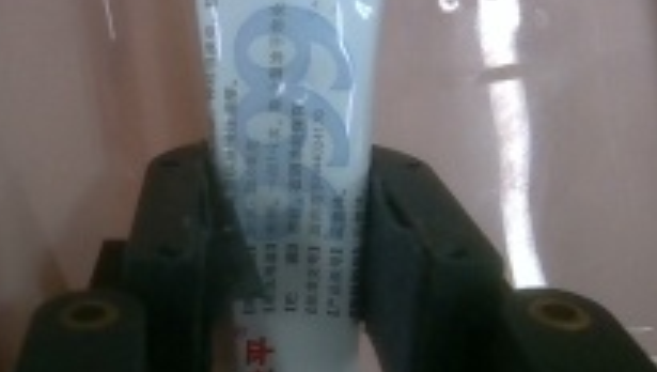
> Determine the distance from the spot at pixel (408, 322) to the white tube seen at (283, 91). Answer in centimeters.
2.8cm.
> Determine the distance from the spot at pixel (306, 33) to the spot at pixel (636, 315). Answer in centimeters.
14.9cm.
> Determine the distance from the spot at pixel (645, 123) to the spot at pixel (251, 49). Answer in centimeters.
13.7cm.
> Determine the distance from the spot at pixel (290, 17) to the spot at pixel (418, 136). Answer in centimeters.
11.4cm.
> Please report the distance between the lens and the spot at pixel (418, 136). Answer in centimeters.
18.5cm.
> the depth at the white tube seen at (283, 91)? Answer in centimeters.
7.6cm.
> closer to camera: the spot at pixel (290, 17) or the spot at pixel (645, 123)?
The spot at pixel (290, 17).
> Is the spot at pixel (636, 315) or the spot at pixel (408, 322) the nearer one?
The spot at pixel (408, 322).
